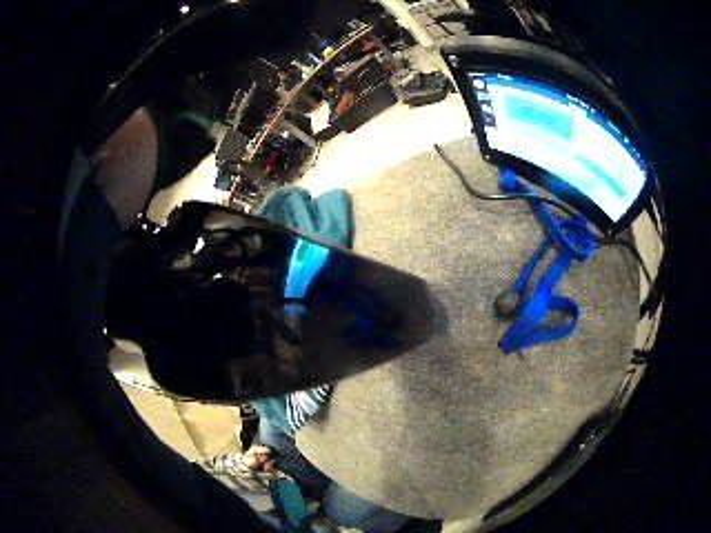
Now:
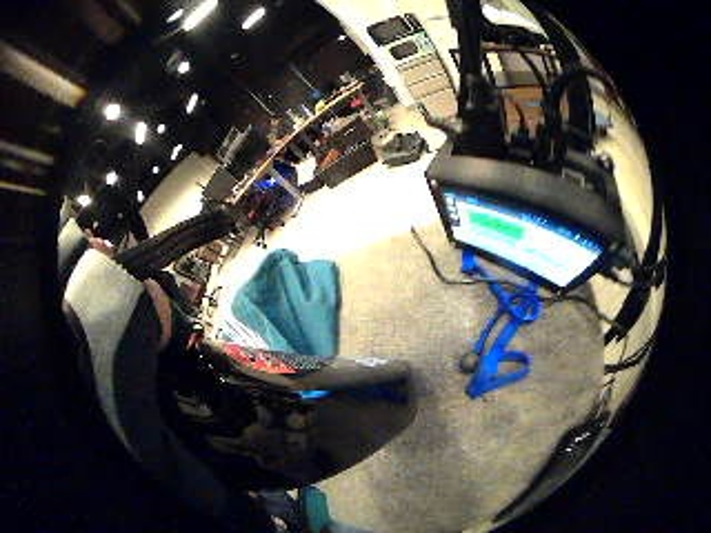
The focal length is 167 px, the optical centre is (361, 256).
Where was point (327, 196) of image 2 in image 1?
[345, 141]
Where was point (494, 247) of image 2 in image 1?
[538, 155]
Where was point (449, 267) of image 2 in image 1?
[484, 182]
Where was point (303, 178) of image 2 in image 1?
[318, 127]
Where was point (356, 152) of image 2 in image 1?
[373, 93]
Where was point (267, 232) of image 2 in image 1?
[286, 184]
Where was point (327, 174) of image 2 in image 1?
[344, 119]
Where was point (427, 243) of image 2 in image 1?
[454, 159]
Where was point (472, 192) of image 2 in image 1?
[504, 65]
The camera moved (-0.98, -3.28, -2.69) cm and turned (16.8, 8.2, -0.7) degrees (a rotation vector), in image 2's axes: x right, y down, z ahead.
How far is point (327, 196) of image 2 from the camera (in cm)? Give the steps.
Match in image 1: (345, 141)
Lens distortion: too large to triangulate
Depth by eye ≈ 167.0 cm
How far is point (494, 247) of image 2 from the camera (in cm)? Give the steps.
Match in image 1: (538, 155)
Lens distortion: too large to triangulate
Depth by eye ≈ 11.7 cm
